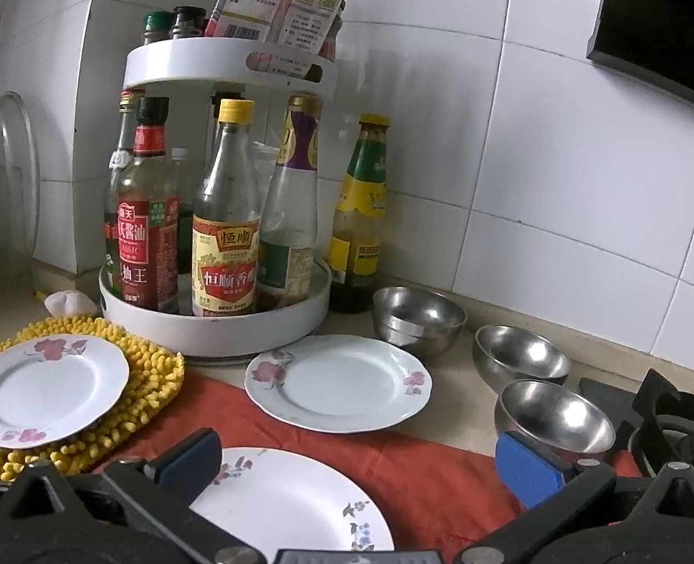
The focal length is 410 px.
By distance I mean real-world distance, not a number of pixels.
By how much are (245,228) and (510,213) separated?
1.150 feet

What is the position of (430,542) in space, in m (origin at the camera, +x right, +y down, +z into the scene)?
(0.056, 0.172, 0.238)

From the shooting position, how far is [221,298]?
382 mm

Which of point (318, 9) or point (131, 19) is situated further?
point (131, 19)

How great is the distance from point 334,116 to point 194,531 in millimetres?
595

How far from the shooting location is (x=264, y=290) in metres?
0.43

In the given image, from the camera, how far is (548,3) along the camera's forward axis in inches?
16.63

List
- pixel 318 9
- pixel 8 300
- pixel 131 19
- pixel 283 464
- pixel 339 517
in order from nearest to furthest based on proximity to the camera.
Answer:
pixel 339 517
pixel 283 464
pixel 318 9
pixel 131 19
pixel 8 300

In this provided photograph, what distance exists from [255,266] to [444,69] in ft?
1.19

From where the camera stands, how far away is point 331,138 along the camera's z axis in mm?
591

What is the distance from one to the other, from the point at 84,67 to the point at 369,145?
14.94 inches

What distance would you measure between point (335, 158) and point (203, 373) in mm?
360

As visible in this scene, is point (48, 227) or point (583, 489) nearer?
point (583, 489)

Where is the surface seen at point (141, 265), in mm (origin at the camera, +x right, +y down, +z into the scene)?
(-199, -21, 374)

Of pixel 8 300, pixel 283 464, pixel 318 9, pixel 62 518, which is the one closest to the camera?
pixel 62 518

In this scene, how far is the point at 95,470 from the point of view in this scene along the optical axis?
0.801ft

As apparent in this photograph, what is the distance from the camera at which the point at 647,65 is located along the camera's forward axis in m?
0.35

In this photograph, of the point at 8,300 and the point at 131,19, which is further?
the point at 8,300

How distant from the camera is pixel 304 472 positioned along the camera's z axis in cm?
27.5

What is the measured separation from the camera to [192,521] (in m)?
0.06

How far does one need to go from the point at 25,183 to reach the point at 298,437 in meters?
0.46

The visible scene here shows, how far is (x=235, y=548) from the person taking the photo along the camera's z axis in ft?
0.18

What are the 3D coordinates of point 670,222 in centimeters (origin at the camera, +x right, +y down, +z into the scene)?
(43.4, -9.7, 44.3)
